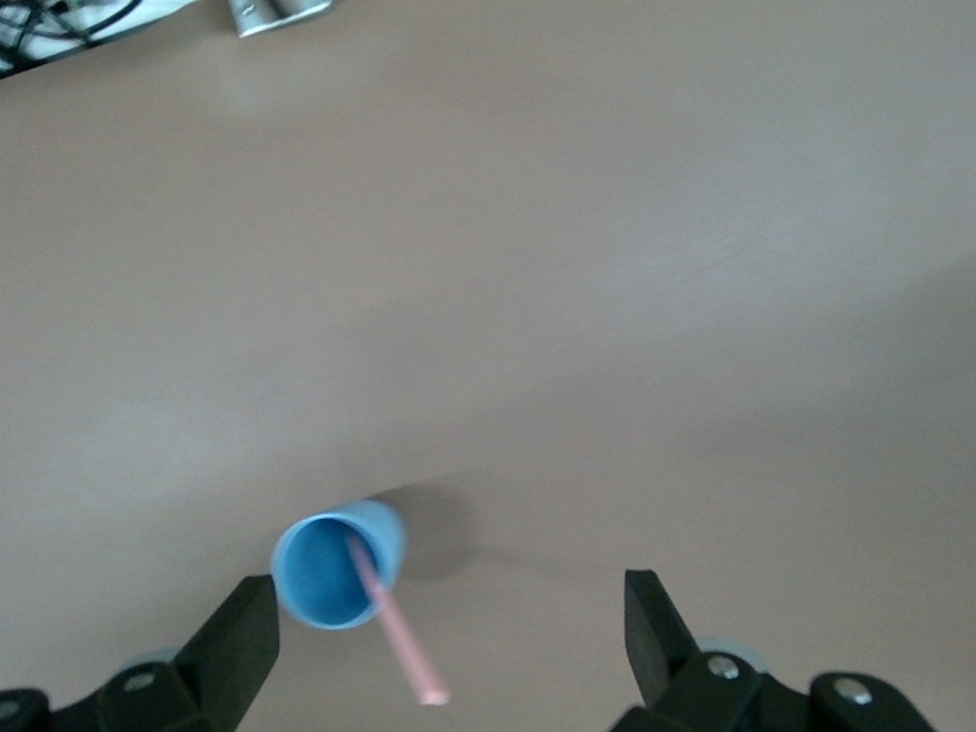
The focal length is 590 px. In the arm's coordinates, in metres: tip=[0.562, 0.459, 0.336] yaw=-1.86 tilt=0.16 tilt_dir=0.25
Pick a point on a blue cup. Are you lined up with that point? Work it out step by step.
Blue cup: at (316, 580)
Spot straight below the gripper: (509, 449)
Gap right in the picture: about -0.141 m
Gap up in the picture: about -0.089 m
Picture right, in the arm's axes = (cos(yaw), sin(yaw)) = (cos(-1.86), sin(-1.86)) = (-0.285, -0.958)
Picture up, in the arm's axes = (-sin(yaw), cos(yaw)) = (0.958, -0.285)
Move = gap right * picture right + gap up * picture up = -0.141 * (-0.285, -0.958) + (-0.089) * (0.958, -0.285) = (-0.045, 0.160) m
New position = tip + move = (0.562, 0.459) + (-0.045, 0.160) = (0.517, 0.619) m
Length of the move = sqrt((-0.045)^2 + 0.160^2) = 0.166 m
Lined up (within 0.02 m)? 0.166 >= 0.02, so no
